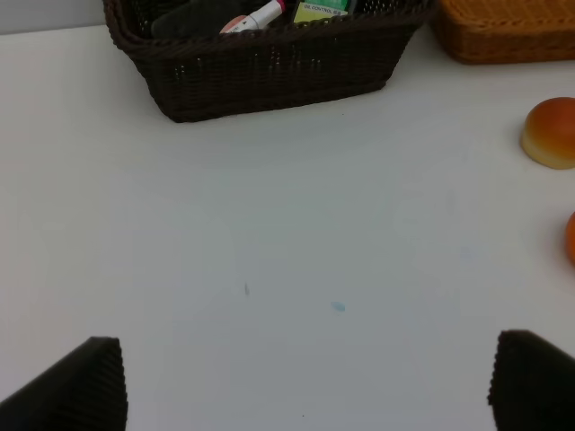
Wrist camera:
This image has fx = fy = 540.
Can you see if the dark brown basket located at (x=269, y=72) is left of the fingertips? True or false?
true
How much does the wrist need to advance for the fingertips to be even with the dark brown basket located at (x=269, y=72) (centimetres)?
about 41.6 cm
